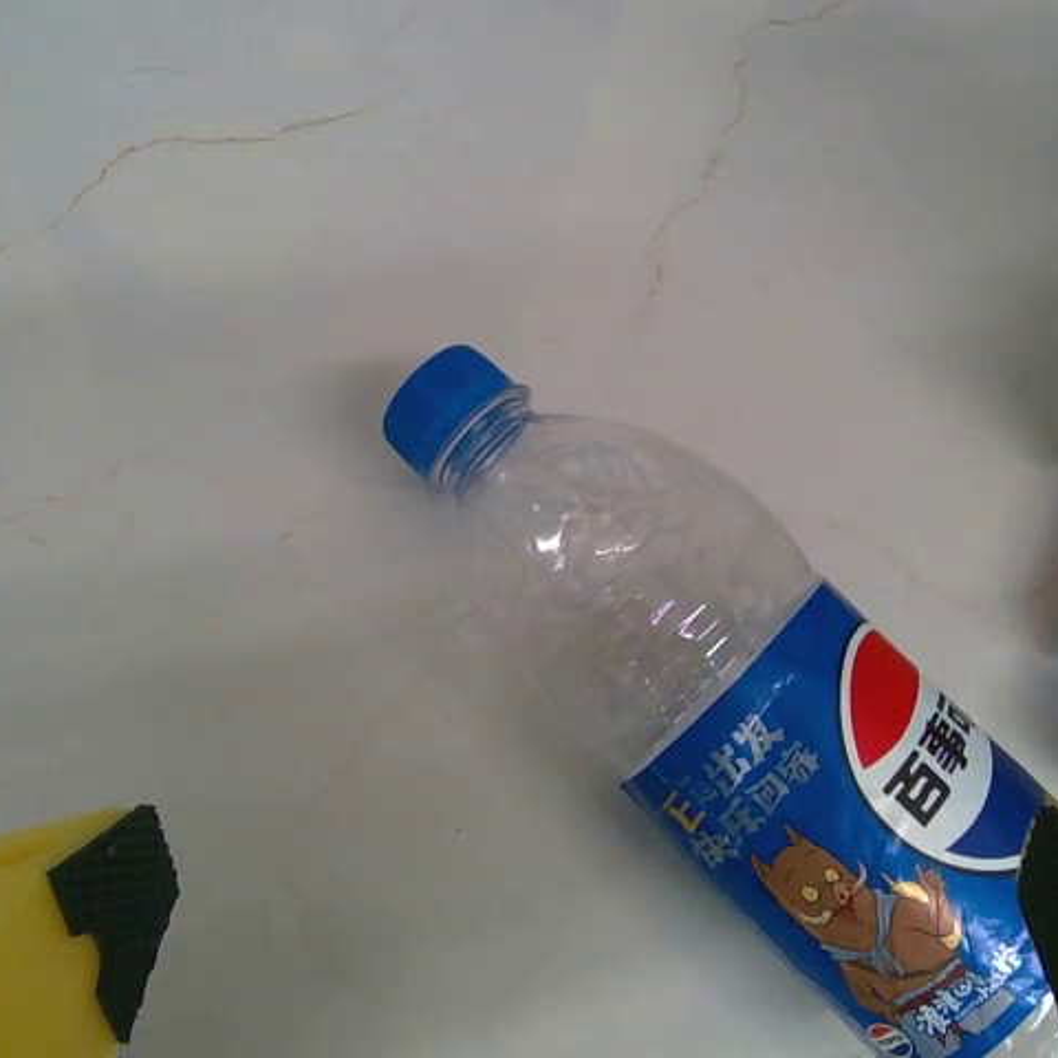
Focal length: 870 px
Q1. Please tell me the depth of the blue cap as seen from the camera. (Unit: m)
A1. 0.187m

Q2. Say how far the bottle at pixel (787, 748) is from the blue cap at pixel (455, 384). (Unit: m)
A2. 0.101m

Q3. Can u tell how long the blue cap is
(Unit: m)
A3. 0.029m

